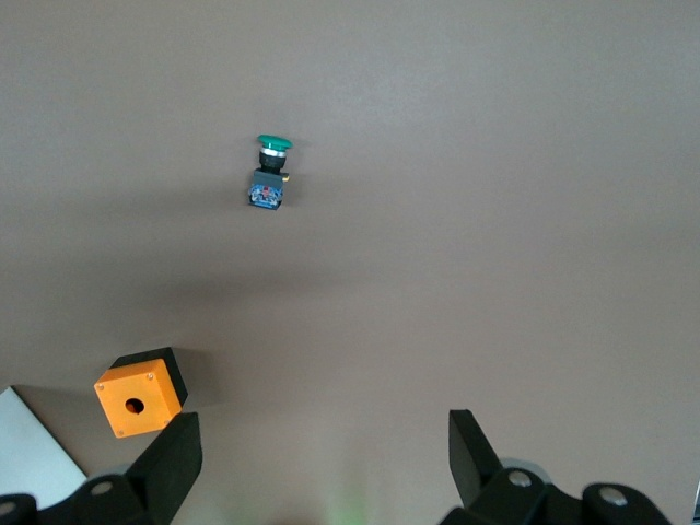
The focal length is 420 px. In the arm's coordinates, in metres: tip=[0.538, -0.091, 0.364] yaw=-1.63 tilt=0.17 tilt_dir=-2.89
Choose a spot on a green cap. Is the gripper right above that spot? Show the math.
Green cap: at (273, 142)
Going straight down, the gripper lands at: (324, 229)
Offset right in the image ≈ -0.053 m
Offset up in the image ≈ 0.104 m
Image right, in the arm's axes = (cos(yaw), sin(yaw)) = (cos(-1.63), sin(-1.63)) = (-0.059, -0.998)
Image up, in the arm's axes = (-sin(yaw), cos(yaw)) = (0.998, -0.059)
Move = offset right × image right + offset up × image up = -0.053 × (-0.059, -0.998) + 0.104 × (0.998, -0.059) = (0.107, 0.047) m
Goal = tip + move = (0.538, -0.091) + (0.107, 0.047) = (0.645, -0.044) m
Length of the move = √(0.107² + 0.047²) = 0.117 m
Lined up (within 0.02 m)? 0.117 ≥ 0.02, so no
